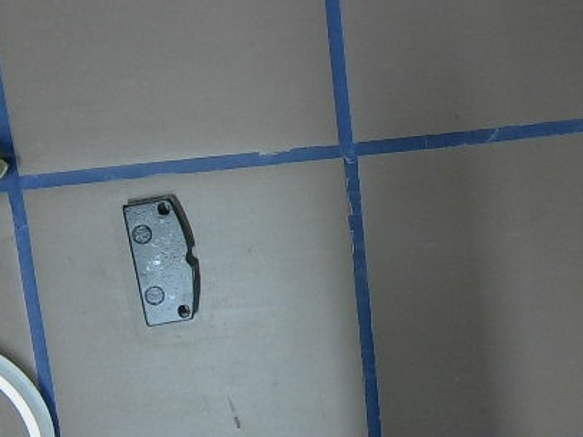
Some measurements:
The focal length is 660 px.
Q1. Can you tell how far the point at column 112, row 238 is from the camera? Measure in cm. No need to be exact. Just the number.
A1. 48

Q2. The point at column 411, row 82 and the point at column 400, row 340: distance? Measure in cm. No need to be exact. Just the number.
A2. 19

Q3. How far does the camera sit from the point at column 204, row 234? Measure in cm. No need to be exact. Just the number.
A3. 48

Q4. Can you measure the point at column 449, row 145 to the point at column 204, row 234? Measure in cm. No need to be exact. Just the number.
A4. 19

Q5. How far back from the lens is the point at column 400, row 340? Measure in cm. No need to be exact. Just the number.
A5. 48

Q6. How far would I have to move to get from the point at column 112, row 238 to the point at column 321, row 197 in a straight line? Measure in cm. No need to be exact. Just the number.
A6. 15

